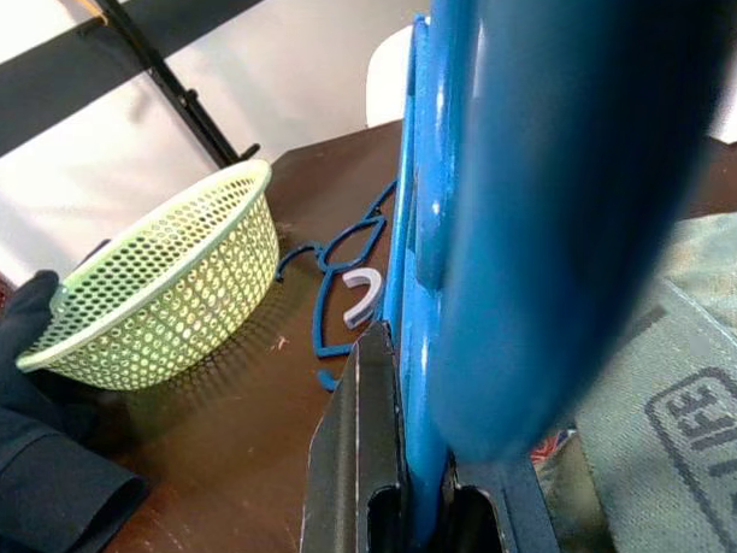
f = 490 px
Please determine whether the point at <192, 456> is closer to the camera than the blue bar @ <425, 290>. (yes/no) no
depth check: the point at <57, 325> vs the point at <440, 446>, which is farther point at <57, 325>
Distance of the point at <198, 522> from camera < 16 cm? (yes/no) no
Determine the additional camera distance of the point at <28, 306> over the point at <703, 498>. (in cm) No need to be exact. 30
